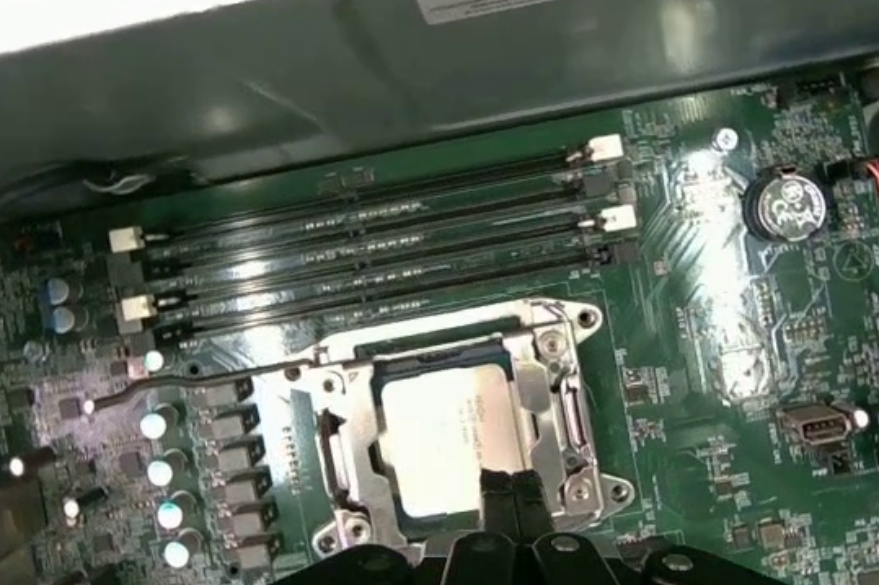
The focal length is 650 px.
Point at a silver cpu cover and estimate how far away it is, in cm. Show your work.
Position in the image: (431, 413)
Opposite edges: (319, 447), (586, 409)
Size in the image = √((586 − 319)² + (447 − 409)²) = 270 px
Real size ≈ 8.2 cm
Depth = focal length × real size ÷ size in the image = 650 × 8.2 ÷ 270 = 19.7 cm
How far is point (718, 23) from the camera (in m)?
0.134
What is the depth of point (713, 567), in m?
0.103
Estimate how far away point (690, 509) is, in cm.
20.1
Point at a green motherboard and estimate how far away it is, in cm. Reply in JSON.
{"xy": [746, 369], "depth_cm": 20.0}
